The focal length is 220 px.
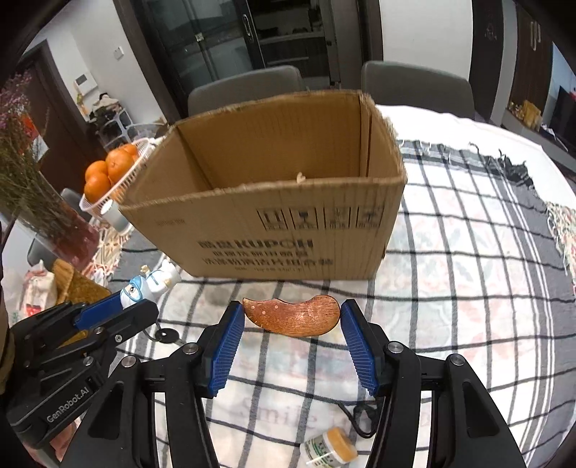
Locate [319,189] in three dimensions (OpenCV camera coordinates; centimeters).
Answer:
(1.6, -3.3, 12.2)

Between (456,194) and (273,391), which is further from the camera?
(456,194)

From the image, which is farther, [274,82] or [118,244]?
[274,82]

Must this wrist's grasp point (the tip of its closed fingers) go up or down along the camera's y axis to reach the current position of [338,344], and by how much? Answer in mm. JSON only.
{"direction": "down", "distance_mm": 60}

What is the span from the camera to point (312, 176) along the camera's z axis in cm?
29.0

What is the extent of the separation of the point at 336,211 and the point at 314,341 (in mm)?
141

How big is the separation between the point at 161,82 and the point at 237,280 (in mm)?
1725

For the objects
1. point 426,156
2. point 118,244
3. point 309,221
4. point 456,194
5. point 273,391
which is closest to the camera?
point 309,221

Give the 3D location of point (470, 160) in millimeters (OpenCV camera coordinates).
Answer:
(355, -174, 306)

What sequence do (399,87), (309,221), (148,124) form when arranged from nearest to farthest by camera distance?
(309,221), (399,87), (148,124)

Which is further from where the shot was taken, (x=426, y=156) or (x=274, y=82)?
(x=274, y=82)

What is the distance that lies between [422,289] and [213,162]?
0.308 metres

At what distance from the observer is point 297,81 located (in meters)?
0.457

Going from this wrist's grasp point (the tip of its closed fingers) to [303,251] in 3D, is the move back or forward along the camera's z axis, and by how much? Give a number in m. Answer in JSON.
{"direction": "forward", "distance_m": 0.056}

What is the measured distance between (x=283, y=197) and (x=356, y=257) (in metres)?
0.092

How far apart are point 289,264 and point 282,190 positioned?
97 millimetres

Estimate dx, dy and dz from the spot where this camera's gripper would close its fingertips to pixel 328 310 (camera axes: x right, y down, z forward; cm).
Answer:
(1.8, -0.3, -1.6)

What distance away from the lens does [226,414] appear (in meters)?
0.181

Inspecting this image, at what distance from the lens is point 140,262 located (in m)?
0.312

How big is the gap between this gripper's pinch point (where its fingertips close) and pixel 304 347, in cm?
10.4

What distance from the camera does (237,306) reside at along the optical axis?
0.107m

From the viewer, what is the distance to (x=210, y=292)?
0.262 metres

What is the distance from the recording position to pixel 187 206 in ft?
0.465

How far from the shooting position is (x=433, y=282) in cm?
21.5

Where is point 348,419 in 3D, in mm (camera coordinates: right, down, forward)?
(55, 163, 160)

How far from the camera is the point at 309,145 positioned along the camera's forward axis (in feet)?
0.812

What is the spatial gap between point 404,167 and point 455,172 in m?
0.298
